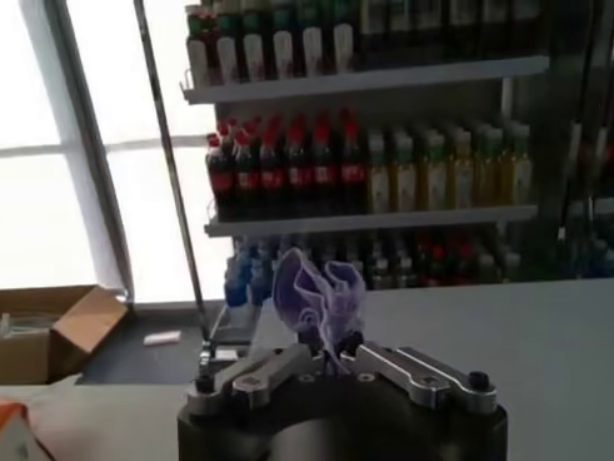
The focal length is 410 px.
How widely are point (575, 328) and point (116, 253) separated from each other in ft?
5.916

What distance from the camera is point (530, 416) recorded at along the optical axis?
390 mm

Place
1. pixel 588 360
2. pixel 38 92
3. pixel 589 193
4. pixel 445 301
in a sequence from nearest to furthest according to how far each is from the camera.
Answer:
1. pixel 588 360
2. pixel 445 301
3. pixel 589 193
4. pixel 38 92

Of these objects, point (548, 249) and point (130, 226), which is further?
point (130, 226)

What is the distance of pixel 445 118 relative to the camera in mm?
1191

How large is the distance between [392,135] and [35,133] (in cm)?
147.2

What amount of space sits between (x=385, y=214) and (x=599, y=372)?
689 mm

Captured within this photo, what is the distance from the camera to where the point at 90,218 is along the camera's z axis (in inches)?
70.80

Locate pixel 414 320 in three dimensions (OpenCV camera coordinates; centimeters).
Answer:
(14.3, 11.9, 54.8)

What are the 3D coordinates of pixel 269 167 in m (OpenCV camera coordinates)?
(-0.098, -0.164, 1.074)

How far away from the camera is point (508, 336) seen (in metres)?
0.500

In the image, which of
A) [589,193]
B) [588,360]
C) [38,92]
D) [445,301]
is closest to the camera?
[588,360]

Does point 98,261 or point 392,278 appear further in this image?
point 98,261

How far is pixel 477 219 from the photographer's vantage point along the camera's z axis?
1074 mm

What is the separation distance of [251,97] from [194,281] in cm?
50.0

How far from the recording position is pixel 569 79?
0.900 meters

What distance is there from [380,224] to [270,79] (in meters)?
0.467

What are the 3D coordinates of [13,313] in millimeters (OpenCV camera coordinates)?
(-1406, 397, 1937)

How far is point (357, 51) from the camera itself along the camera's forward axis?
1015mm

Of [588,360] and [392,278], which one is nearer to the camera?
[588,360]

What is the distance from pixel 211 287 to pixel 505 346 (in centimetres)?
147.2

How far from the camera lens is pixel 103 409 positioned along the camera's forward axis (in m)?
0.442

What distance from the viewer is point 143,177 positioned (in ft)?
5.666
